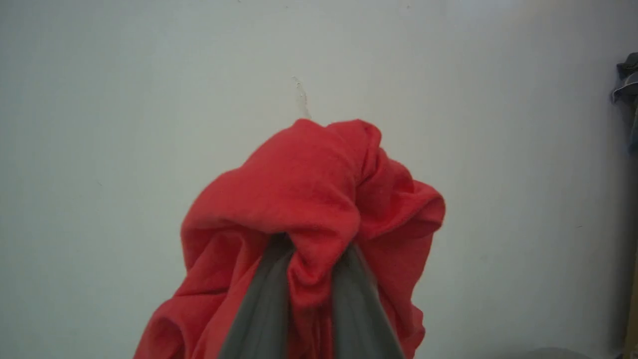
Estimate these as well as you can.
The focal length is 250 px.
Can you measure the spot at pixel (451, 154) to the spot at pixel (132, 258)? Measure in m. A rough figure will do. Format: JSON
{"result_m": 0.63}

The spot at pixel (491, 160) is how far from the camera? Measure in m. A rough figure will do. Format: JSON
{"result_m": 0.54}

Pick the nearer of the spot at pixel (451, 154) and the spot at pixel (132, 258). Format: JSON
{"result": "spot at pixel (132, 258)"}

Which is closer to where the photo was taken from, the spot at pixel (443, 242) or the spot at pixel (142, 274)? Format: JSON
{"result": "spot at pixel (142, 274)"}

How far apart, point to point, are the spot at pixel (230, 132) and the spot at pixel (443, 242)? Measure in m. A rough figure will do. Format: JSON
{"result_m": 0.47}

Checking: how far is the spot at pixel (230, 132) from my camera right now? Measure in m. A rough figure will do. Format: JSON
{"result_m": 0.42}

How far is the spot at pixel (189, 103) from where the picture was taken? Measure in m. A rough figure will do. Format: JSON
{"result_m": 0.41}

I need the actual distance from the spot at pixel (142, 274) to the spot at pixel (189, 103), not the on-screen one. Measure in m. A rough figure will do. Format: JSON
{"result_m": 0.29}

